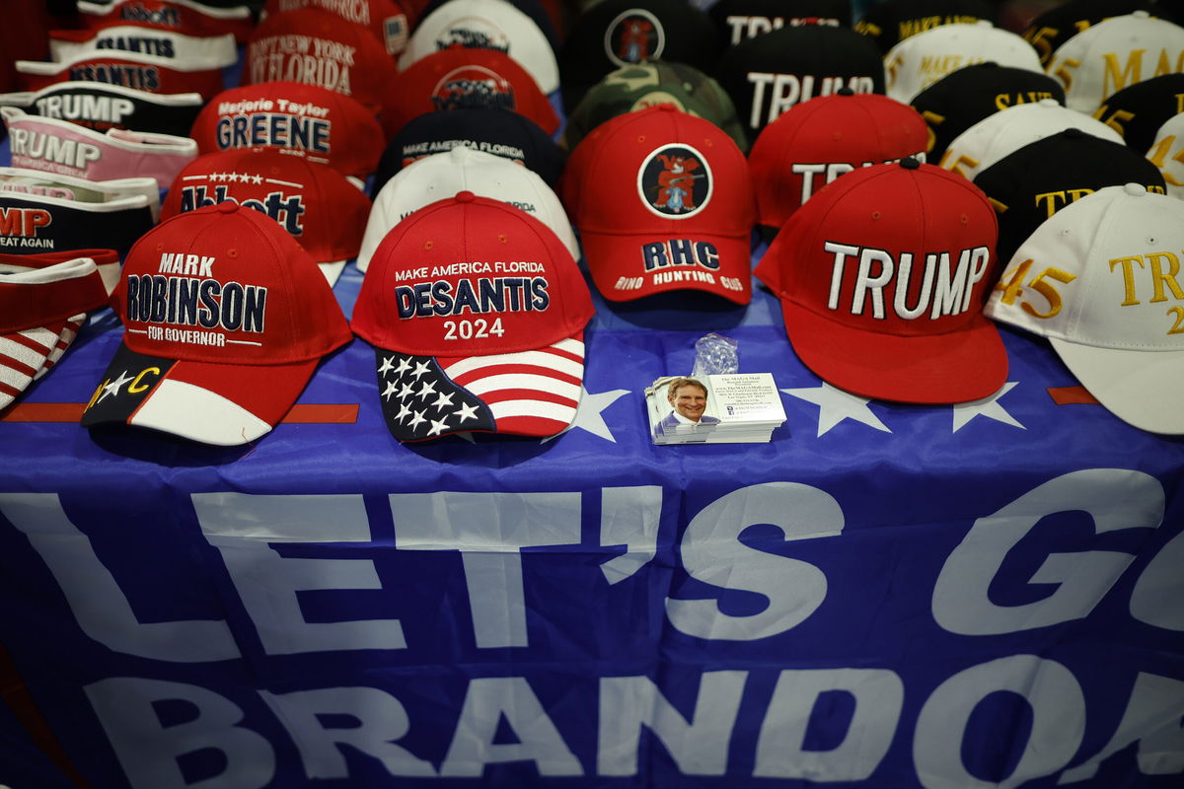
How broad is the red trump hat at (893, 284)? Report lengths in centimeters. 18.0 cm
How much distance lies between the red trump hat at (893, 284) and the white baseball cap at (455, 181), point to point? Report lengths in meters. 0.359 m
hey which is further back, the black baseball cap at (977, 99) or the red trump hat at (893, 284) The black baseball cap
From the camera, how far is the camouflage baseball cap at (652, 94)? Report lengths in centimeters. 93.6 cm
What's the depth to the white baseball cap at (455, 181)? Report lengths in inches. 32.3 in
